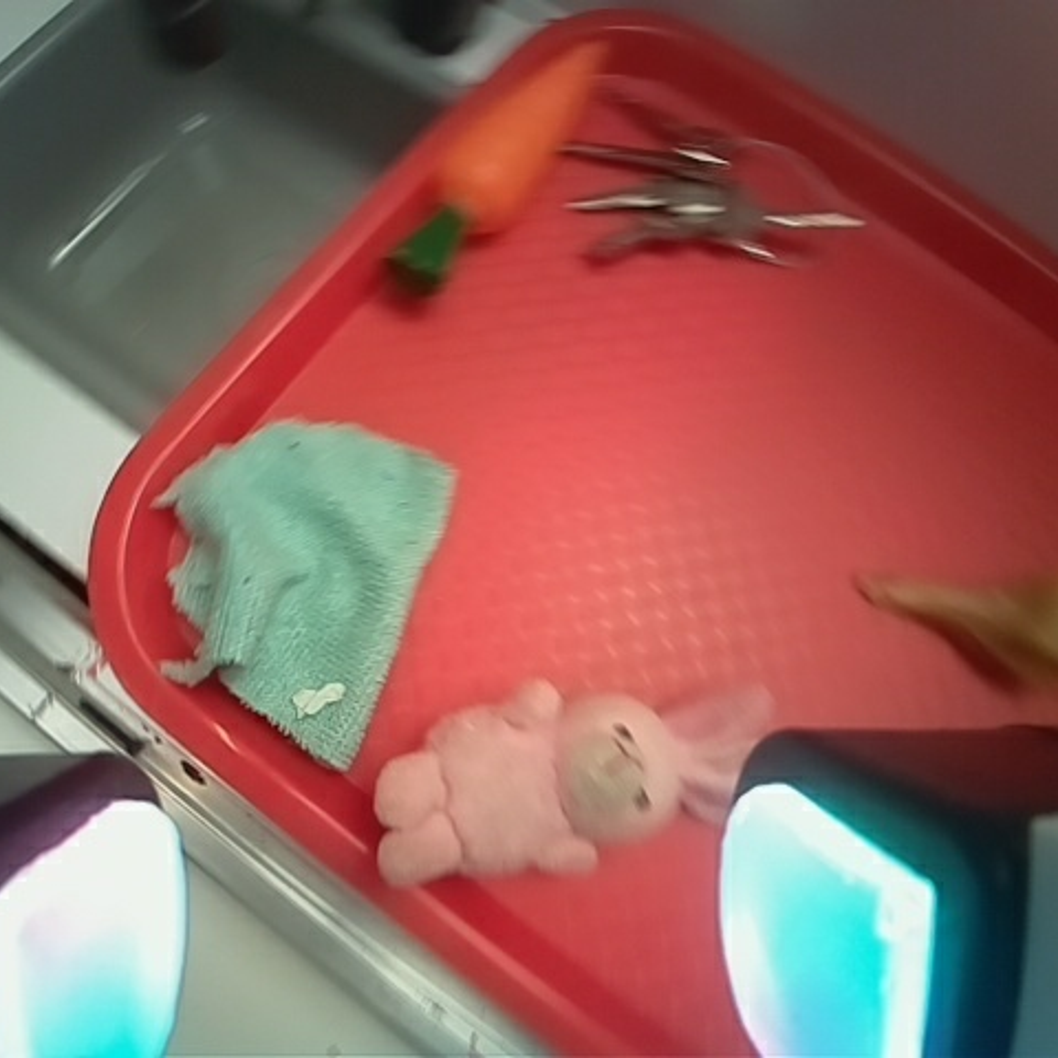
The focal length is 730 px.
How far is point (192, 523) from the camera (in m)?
0.209
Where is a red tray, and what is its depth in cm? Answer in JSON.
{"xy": [691, 435], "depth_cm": 23.1}
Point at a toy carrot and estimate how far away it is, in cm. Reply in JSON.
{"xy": [499, 155], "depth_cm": 23.3}
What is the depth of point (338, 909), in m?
0.192
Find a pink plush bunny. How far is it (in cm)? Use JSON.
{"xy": [519, 783], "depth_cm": 17.4}
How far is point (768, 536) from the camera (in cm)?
22.3
